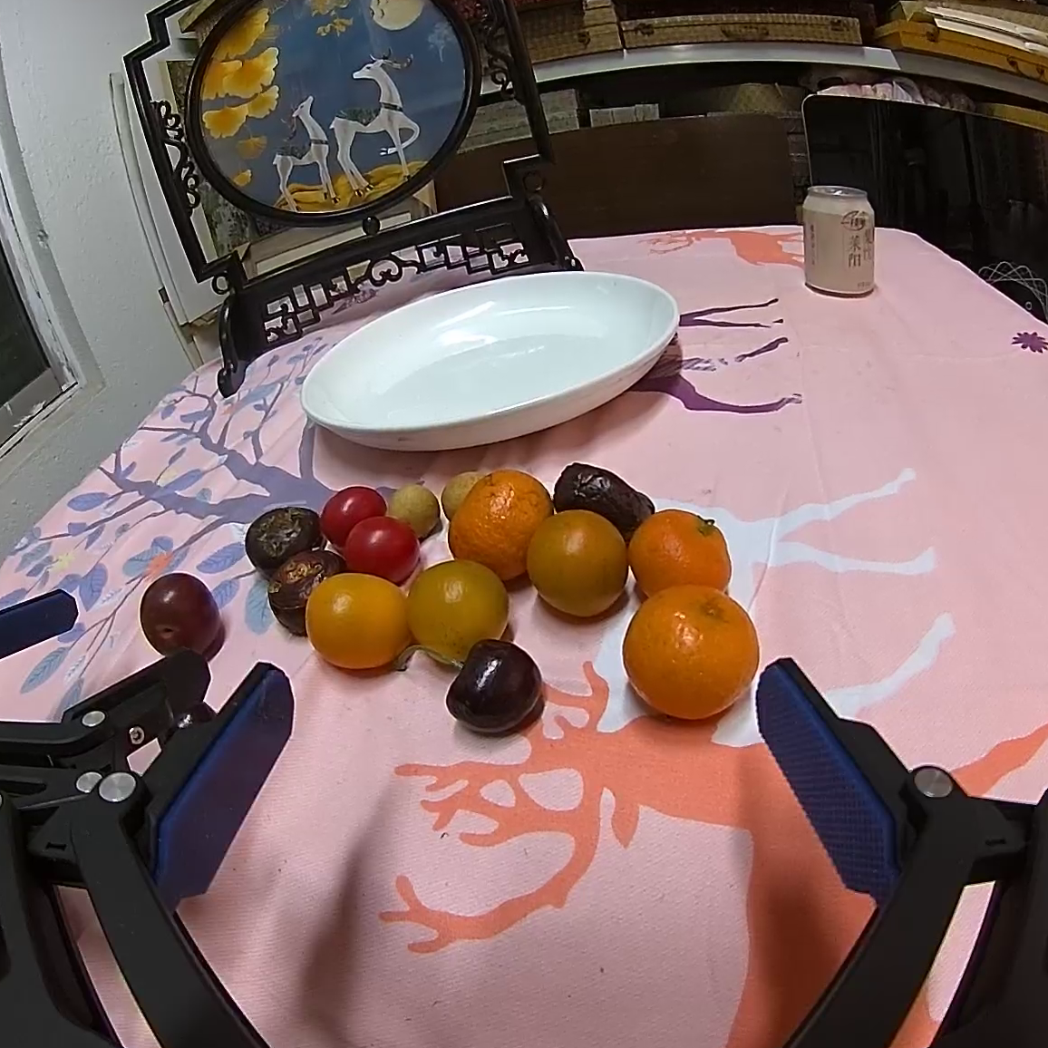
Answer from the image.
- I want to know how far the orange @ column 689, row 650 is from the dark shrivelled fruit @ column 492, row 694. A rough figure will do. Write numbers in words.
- six centimetres
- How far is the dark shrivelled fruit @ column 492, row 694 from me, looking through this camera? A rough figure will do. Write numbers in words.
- sixteen centimetres
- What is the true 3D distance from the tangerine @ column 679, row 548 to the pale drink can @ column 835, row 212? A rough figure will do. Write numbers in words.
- thirty-six centimetres
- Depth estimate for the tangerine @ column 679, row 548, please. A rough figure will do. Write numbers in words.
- eighteen centimetres
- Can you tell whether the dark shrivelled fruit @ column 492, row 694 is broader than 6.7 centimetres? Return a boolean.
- false
